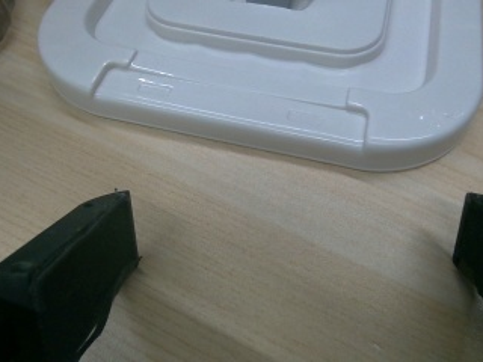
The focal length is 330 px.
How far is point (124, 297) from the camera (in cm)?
9.2
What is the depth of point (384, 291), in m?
0.09
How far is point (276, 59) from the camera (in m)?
0.13
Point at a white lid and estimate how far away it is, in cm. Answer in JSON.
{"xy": [278, 74], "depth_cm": 12.3}
